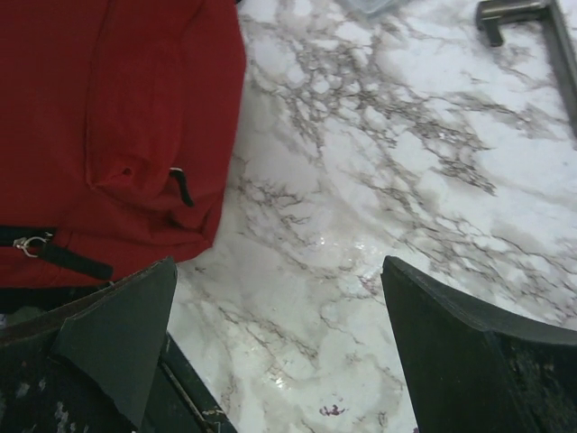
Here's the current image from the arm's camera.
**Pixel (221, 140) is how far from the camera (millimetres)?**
339 millimeters

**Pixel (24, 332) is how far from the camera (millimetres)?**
75 millimeters

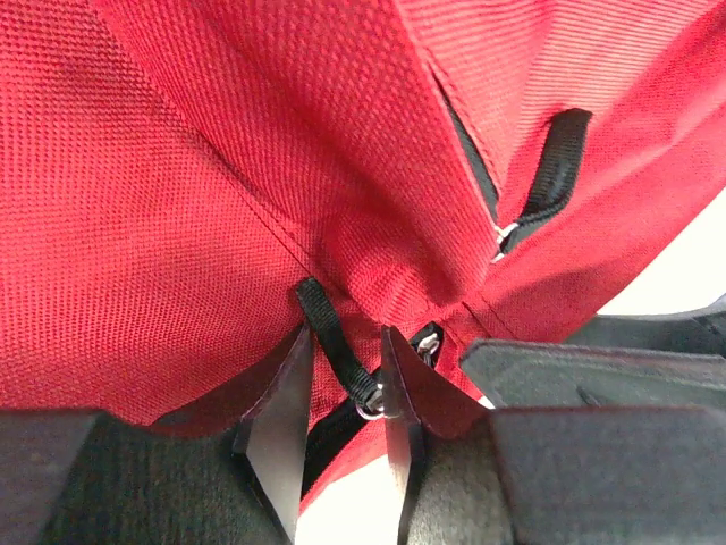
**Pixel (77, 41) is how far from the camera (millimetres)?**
78 millimeters

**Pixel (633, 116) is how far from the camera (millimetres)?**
144 millimeters

